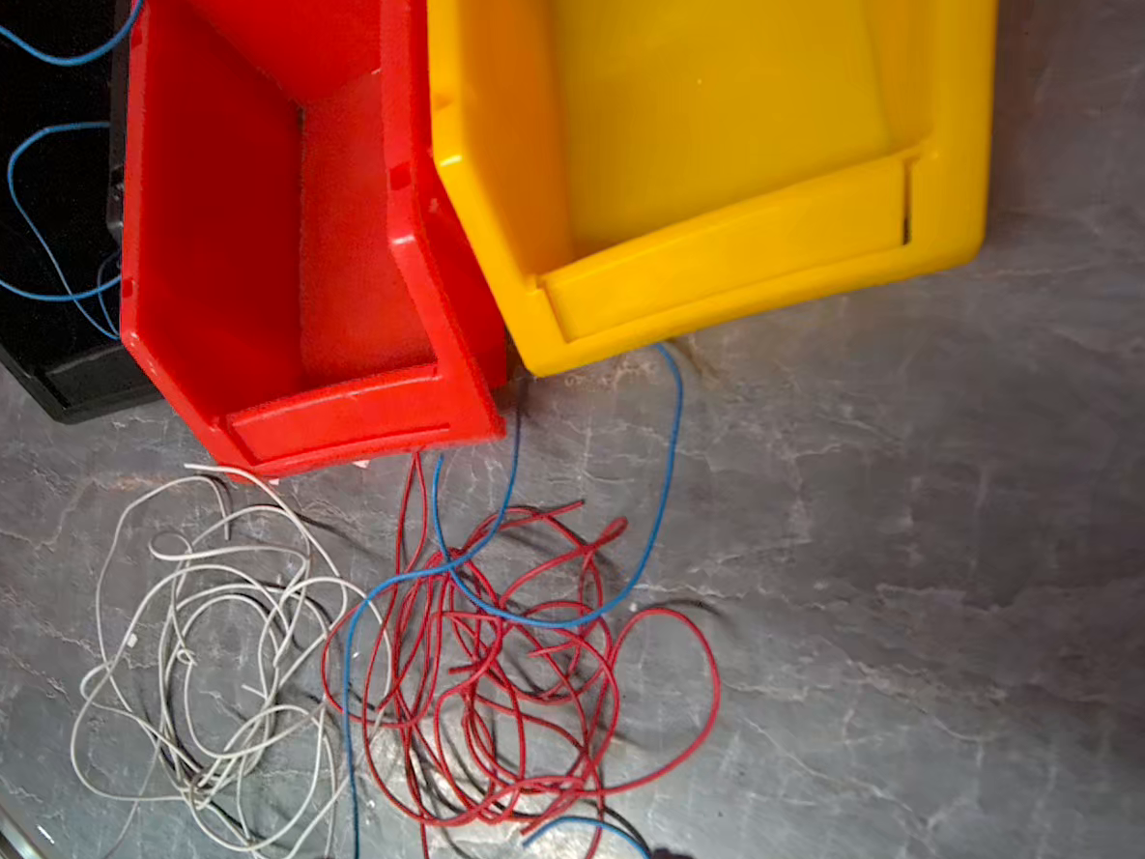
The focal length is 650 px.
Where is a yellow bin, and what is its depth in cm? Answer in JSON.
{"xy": [711, 133], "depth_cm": 21.5}
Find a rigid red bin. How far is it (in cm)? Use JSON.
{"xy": [312, 323], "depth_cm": 28.7}
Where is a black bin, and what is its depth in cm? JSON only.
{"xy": [54, 0], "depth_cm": 29.7}
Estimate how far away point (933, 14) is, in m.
0.134
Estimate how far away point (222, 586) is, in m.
0.295
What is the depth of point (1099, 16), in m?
0.174
